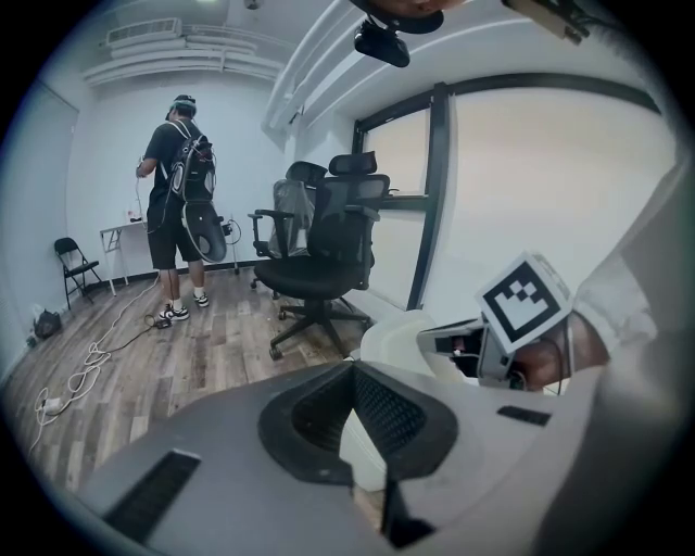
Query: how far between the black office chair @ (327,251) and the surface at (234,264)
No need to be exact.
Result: Roughly 182 centimetres in a straight line.
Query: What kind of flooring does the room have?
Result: The floor is covered in greyish-brown wood-look planks.
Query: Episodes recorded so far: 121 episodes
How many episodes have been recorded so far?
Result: So far, 121 episodes have been recorded.
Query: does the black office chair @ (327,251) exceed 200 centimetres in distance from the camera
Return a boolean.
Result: false
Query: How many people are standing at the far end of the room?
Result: One
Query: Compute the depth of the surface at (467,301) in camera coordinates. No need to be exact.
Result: The depth is 90 centimetres.
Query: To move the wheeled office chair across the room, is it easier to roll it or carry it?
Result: Roll
